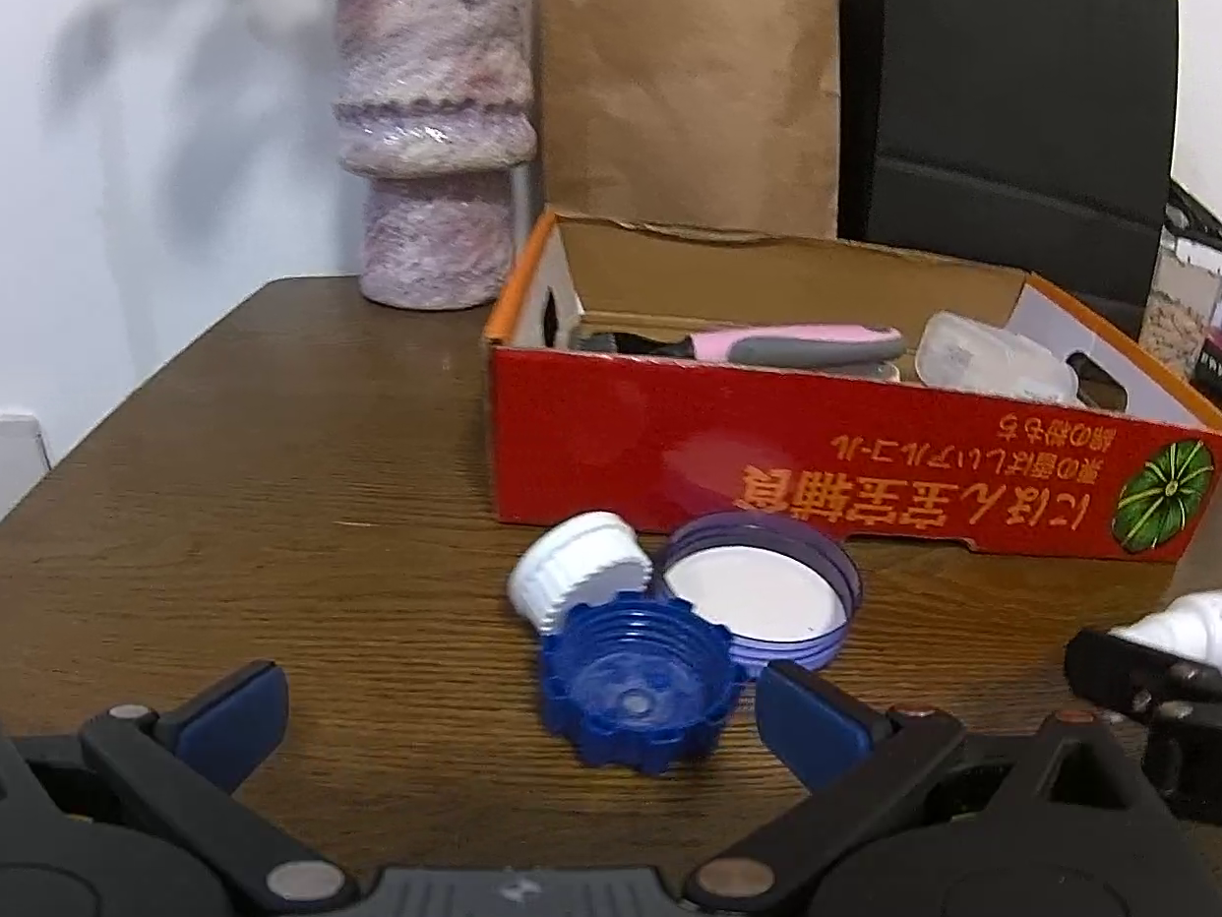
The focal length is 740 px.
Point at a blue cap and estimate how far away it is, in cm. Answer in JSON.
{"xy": [644, 683], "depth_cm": 19.0}
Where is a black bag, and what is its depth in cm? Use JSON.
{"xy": [1006, 57], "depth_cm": 34.3}
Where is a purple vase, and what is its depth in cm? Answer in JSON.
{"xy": [431, 26], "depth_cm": 37.1}
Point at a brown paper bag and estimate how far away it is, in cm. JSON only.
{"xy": [688, 57], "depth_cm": 42.0}
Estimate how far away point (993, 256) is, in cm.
41.1
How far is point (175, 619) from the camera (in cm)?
23.1
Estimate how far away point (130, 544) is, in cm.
26.5
